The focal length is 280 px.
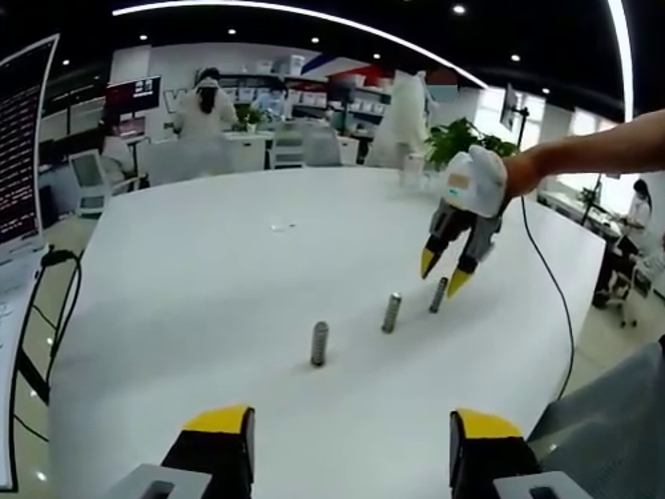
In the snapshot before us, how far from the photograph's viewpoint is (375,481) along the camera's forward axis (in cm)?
17.7

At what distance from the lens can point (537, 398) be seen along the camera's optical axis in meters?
0.248

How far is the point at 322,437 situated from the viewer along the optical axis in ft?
0.708

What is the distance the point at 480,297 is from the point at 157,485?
1.681 feet

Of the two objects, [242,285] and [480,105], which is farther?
[480,105]

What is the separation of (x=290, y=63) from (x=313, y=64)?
495 millimetres

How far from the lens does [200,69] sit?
4249 mm

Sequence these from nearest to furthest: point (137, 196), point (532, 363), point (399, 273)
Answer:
point (532, 363) < point (399, 273) < point (137, 196)

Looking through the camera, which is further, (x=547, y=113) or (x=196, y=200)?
(x=547, y=113)

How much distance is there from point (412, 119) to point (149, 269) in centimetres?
152.7

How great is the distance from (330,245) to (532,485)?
534 mm

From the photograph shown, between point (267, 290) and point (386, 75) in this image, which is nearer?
point (267, 290)

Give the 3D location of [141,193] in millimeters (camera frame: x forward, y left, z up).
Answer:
(847, 697, 224)

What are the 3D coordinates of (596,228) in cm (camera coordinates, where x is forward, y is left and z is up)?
(200.1, -275.7, 34.4)

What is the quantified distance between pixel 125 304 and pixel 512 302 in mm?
666

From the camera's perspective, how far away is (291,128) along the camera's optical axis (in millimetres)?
2888

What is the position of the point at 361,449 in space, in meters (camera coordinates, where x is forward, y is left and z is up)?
(0.207, -0.022, -0.178)

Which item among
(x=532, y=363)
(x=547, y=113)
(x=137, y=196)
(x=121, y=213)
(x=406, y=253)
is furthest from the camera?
(x=547, y=113)

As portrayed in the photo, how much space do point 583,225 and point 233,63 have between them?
6194 mm

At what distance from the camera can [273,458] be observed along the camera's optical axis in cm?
19.1

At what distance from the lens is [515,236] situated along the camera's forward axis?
79.9 centimetres

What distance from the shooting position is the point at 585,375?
116.0 centimetres

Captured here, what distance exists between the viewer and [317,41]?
479.8cm
